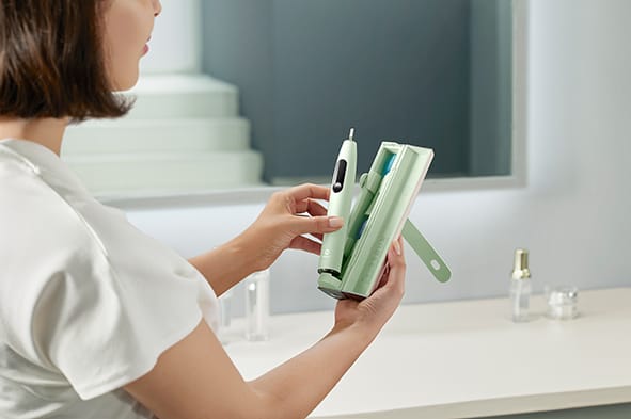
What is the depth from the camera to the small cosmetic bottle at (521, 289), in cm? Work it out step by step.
Edge pixels: (523, 248), (517, 321)
Actual size across the line of sight ≈ 14.3 cm
Size in pixels = √((523 - 517)² + (321 - 248)²) = 73 px
Focal length ≈ 1680 px
Depth = focal length · actual size / size in pixels = 1680 · 14.3 / 73 = 329.1 cm
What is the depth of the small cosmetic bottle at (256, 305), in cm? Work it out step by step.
Edge pixels: (257, 272), (257, 341)
Actual size across the line of sight ≈ 13.0 cm
Size in pixels = 341 - 272 = 69 px
Depth = focal length · actual size / size in pixels = 1680 · 13.0 / 69 = 316.5 cm
